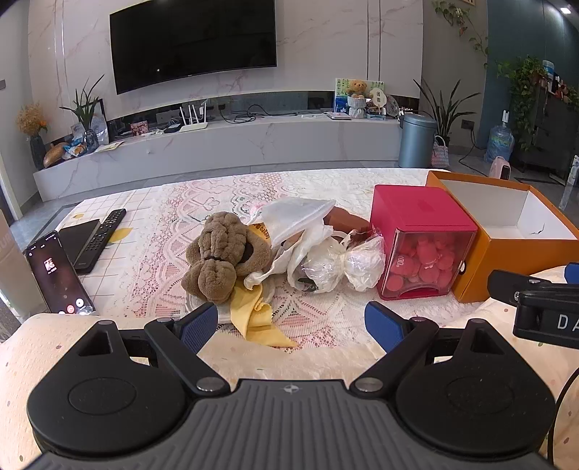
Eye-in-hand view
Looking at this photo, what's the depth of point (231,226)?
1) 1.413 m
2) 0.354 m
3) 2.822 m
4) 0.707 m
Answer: 2
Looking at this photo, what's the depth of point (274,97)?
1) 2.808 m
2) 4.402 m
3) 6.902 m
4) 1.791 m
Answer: 4
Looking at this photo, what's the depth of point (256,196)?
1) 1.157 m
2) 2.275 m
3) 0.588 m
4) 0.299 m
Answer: 3
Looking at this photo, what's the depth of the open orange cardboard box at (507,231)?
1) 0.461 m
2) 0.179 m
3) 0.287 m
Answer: 1
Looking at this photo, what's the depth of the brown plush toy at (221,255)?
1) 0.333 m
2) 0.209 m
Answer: 1
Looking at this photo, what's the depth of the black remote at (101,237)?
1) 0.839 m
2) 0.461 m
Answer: 2
